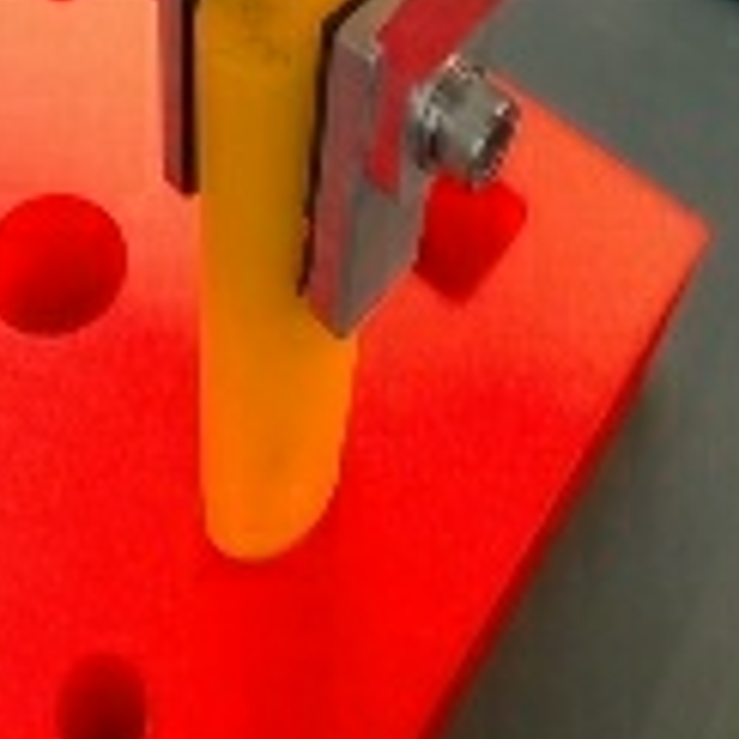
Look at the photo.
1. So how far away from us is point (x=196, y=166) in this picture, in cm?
14.8 cm.
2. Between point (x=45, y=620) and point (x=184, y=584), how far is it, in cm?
2.8 cm.
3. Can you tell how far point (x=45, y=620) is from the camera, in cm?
17.9 cm.
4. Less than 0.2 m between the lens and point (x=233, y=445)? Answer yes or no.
Yes.
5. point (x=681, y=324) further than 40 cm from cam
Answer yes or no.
No.
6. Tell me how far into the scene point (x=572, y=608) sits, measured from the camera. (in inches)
10.1 in.
